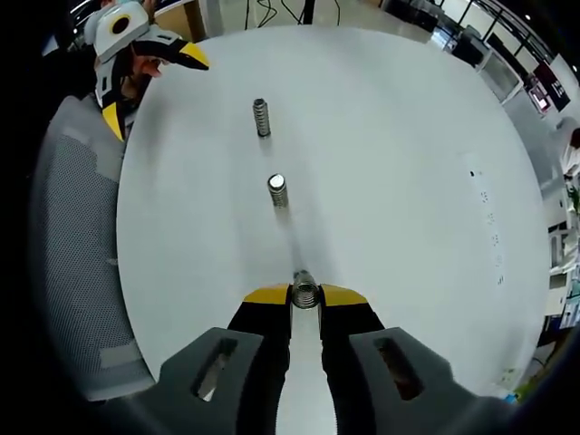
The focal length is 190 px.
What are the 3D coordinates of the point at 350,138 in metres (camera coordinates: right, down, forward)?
(0.069, -0.095, 0.234)

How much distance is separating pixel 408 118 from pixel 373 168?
0.144m

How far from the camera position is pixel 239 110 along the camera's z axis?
241 mm

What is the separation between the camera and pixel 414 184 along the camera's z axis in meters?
0.219

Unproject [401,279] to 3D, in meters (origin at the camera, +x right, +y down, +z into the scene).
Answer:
(0.114, 0.076, 0.181)

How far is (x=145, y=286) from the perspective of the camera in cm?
16.2

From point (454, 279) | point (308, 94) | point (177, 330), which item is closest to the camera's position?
point (177, 330)

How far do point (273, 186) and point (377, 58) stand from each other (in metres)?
0.414

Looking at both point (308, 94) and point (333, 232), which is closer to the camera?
point (333, 232)

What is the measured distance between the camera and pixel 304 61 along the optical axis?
0.941 feet

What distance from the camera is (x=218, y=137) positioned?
0.226 m

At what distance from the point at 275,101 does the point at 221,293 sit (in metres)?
0.257

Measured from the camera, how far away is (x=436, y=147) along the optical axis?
246 mm

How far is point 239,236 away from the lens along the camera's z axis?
0.189m

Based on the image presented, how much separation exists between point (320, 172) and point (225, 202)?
4.37 inches

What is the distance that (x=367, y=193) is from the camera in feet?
0.691

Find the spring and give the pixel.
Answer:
(305, 293)
